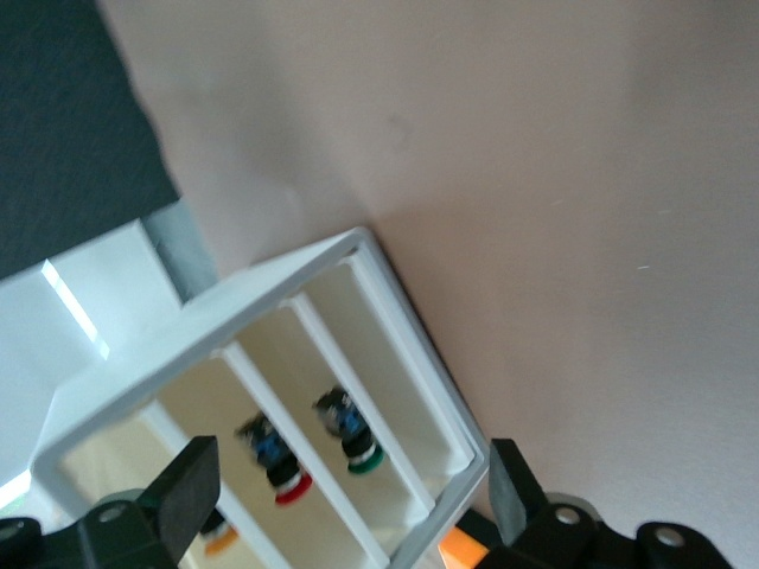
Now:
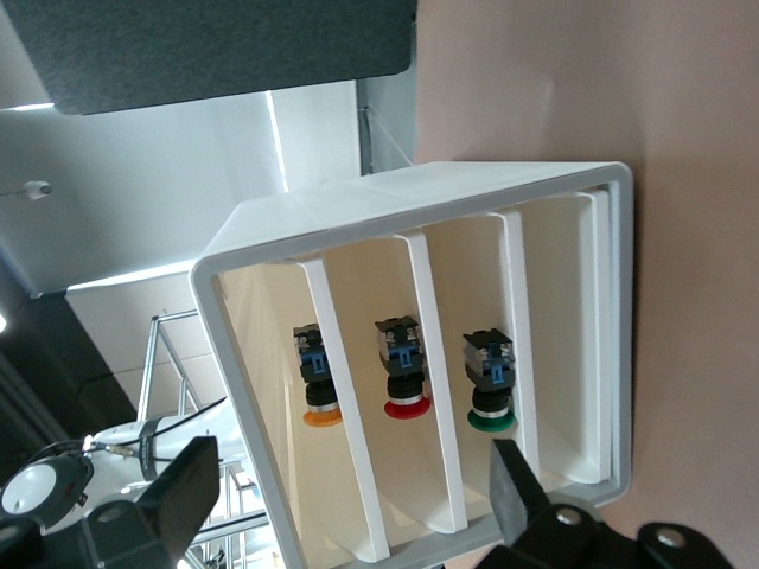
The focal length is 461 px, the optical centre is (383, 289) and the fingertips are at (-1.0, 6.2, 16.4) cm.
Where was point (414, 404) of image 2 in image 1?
[298, 485]
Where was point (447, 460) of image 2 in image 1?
[347, 516]
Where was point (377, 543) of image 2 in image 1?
out of view
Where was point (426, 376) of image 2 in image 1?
[295, 455]
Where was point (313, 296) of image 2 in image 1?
[165, 435]
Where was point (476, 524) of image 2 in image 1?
[396, 556]
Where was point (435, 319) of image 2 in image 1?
[280, 405]
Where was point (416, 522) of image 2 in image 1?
out of view
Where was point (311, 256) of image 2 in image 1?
[146, 403]
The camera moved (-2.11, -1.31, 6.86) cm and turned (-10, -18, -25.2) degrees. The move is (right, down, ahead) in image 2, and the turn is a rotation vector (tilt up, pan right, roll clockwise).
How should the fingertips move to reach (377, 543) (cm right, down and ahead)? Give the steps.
In image 1: out of view, so can't triangulate
Depth by eye ~ 35.6 cm
Right of the camera ~ -0.4 cm
Down from the camera ~ 19.8 cm
From the fingertips = (right, down, depth) - fingertips = (-0.4, 19.8, 35.6) - (-1.0, 6.2, 16.4) = (0.6, 13.6, 19.2) cm
Between the fingers? no
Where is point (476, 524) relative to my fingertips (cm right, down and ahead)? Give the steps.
In image 1: (396, 556)
Lens distortion: small
With the camera's turn undone = (396, 556) rotated by (10, 18, 25.2) degrees = (441, 475)
Parallax in y = 475 - 524 = -49 px
Pixels from centre = 475 - 289 = 186 px
Depth = (focal length * move down - pixels from centre * move ahead) / parallax = (461 * (-1.31) - 186 * 6.86) / (-49) = (-603.91 - 1275.96) / (-49) = -1879.87 / (-49) = 38.4 cm
Right of the camera ~ 7.8 cm
Down from the camera ~ 19.8 cm
From the fingertips = (right, down, depth) - fingertips = (7.8, 19.8, 38.4) - (-1.0, 6.2, 16.4) = (8.8, 13.6, 22.0) cm
Between the fingers? no
